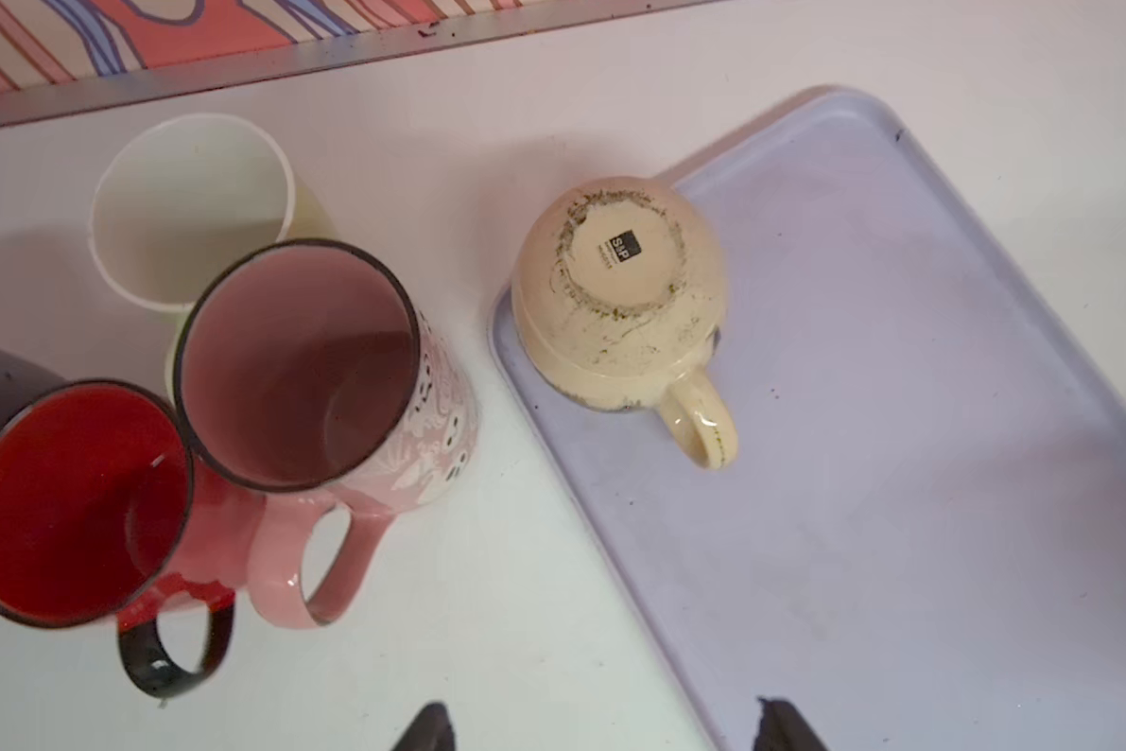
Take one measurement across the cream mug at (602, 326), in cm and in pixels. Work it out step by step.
Real size ≈ 8.9 cm
Edge pixels: (518, 332), (724, 319)
Size in pixels = √((724 - 518)² + (332 - 319)²) = 206 px
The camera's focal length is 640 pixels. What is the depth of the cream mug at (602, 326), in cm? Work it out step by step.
Distance from the camera = focal length · real size / size in pixels = 640 · 8.9 / 206 = 27.7 cm
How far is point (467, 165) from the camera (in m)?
0.377
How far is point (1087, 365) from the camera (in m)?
0.339
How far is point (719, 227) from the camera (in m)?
0.364
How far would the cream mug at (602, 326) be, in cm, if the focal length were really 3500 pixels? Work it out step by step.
Distance from the camera = focal length · real size / size in pixels = 3500 · 8.9 / 206 = 151.2 cm
